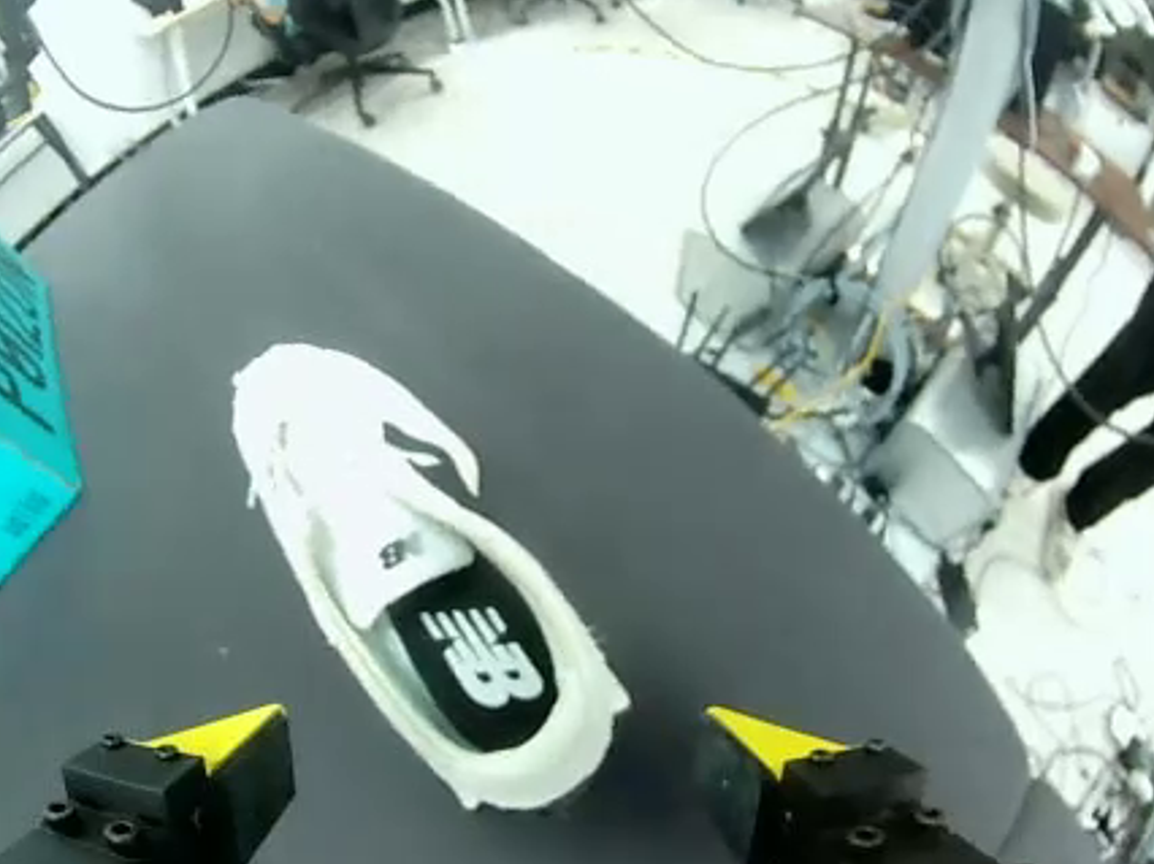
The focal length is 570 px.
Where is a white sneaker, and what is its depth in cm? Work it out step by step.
Location: (472, 651)
Edge pixels: (327, 632), (495, 523)
Size in pixels = √((495 − 327)² + (632 − 523)²) = 200 px
Real size ≈ 7.9 cm
Distance from the camera = focal length × real size ÷ size in pixels = 570 × 7.9 ÷ 200 = 22.5 cm
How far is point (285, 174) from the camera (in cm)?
49.7
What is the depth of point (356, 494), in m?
0.236
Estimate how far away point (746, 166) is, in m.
1.544
